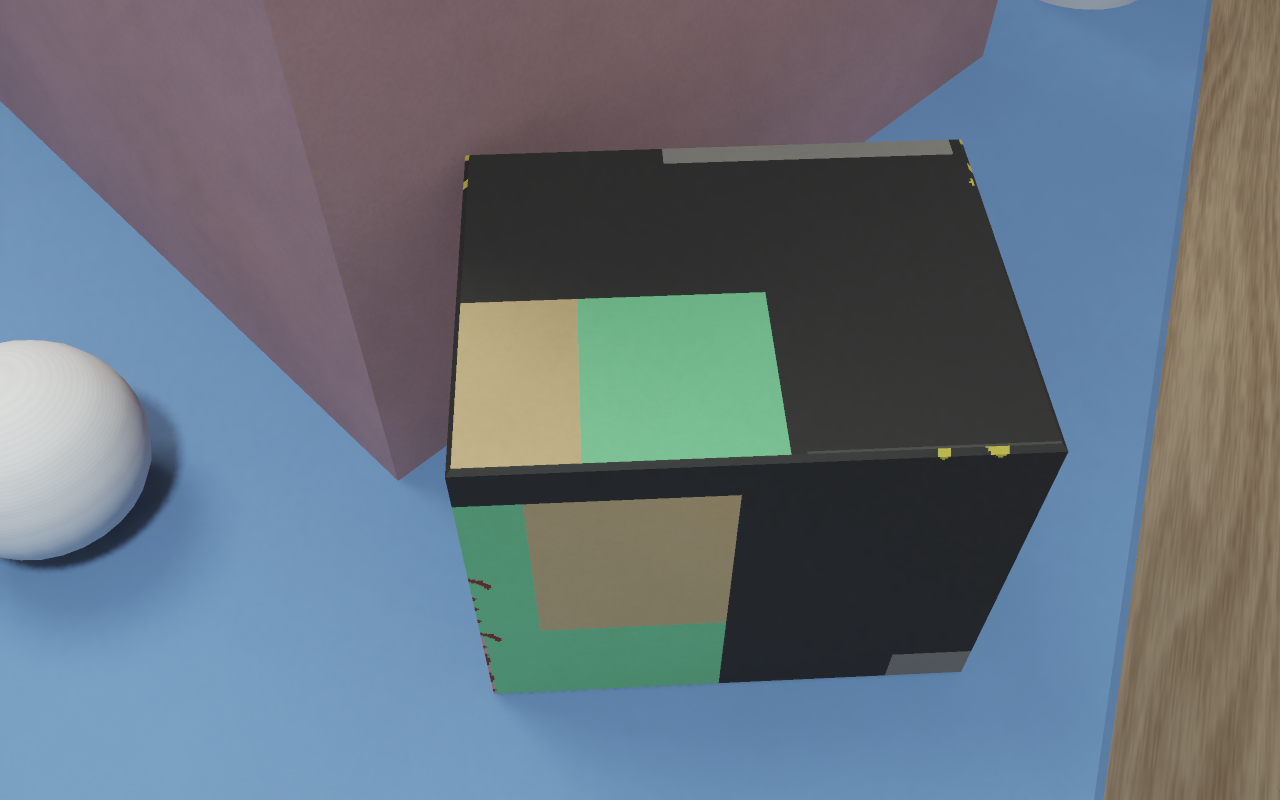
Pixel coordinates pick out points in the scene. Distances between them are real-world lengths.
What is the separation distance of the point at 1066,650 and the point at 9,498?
0.605 feet

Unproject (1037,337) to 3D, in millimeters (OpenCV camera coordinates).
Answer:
(87, -14, 257)

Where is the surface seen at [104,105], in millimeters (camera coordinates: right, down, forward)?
(-107, -59, 235)

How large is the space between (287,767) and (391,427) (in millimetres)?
63

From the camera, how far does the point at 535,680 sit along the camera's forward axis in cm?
20.1

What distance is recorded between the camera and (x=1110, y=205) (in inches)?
11.18

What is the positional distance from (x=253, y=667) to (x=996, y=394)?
0.445 feet

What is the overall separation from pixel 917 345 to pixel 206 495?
14.3 cm

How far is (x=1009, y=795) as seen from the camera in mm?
194

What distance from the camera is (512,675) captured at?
0.654 ft

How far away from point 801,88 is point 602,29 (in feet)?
0.24

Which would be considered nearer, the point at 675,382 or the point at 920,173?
the point at 675,382

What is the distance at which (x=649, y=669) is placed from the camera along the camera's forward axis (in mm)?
200

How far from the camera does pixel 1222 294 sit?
109.2cm

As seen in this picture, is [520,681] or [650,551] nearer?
[650,551]

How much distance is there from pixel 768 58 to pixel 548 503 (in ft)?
0.41

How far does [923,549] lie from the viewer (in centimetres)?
17.4

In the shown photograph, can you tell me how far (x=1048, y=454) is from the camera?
0.511 feet

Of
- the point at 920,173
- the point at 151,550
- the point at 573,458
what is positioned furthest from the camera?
the point at 151,550

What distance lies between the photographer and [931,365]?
164 mm

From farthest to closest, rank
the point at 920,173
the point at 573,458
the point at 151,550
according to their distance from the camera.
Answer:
1. the point at 151,550
2. the point at 920,173
3. the point at 573,458

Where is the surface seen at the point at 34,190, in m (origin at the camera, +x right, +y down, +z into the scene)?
(-0.148, -0.051, 0.287)

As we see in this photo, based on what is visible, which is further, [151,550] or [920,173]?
[151,550]
